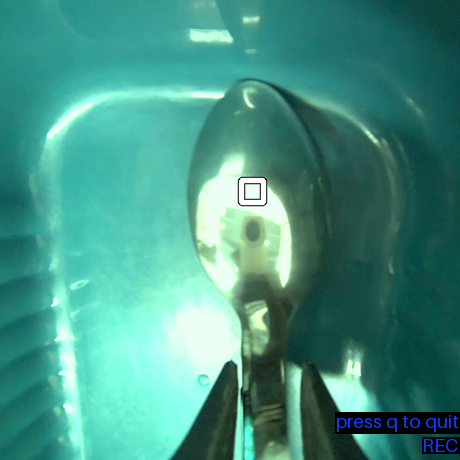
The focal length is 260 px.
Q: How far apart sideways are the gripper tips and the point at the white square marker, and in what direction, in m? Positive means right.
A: -0.003
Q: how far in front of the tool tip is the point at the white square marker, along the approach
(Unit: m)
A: 0.008
